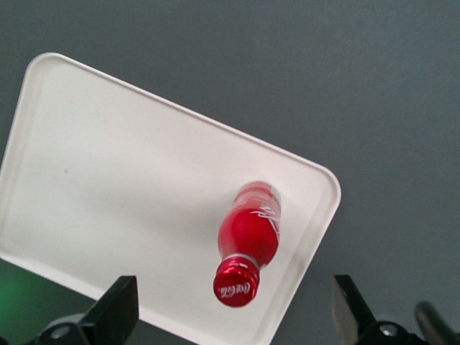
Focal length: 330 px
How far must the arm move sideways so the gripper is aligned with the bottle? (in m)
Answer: right: 0.008 m
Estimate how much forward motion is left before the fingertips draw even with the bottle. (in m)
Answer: 0.052 m
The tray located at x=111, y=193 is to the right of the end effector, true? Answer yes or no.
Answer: no
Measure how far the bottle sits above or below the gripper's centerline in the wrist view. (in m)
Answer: up: 0.001 m
